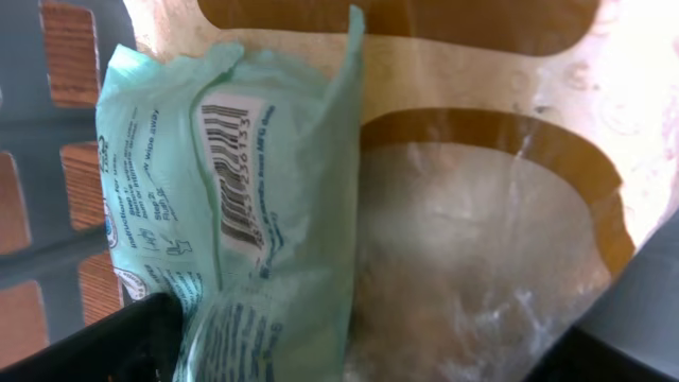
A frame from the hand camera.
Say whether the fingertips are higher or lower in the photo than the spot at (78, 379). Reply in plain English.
The fingertips are higher in the photo.
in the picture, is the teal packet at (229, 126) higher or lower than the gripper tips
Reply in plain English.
In the picture, the teal packet at (229, 126) appears higher than the gripper tips.
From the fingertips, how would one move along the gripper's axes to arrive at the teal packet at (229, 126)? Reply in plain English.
To land the fingertips on the teal packet, translate the gripper 1.7 cm left, 5.8 cm up and 1.8 cm back.
